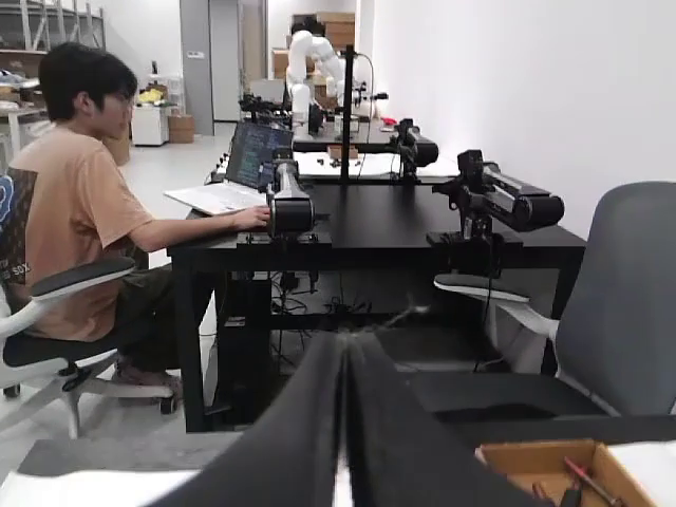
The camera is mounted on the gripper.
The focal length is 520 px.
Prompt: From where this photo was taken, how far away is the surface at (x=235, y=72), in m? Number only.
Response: 6.48

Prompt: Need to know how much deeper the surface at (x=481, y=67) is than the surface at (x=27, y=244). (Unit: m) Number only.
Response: 0.96

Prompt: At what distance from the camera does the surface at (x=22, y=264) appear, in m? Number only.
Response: 1.46

